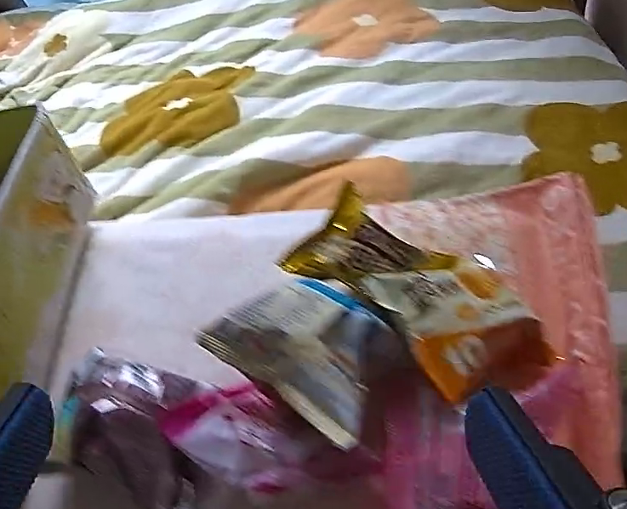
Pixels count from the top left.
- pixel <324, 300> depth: 31 cm
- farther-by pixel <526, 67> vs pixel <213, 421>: 54 cm
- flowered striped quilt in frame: Yes
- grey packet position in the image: <305, 356>
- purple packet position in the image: <133, 432>
